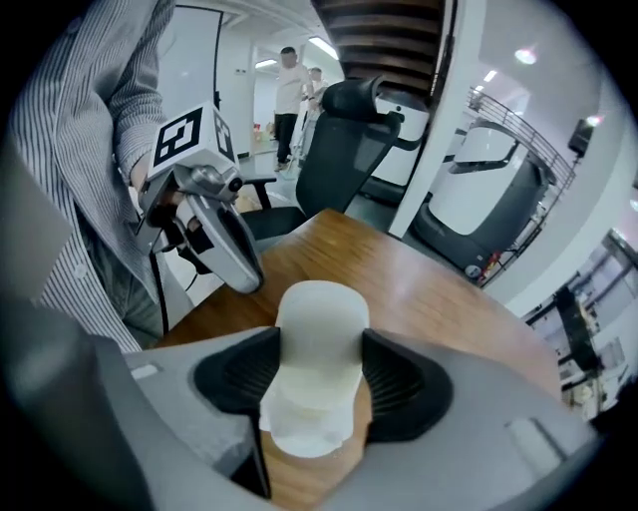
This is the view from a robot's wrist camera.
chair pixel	(348, 139)
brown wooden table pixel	(430, 289)
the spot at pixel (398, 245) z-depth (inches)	12
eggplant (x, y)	Eggplant not visible
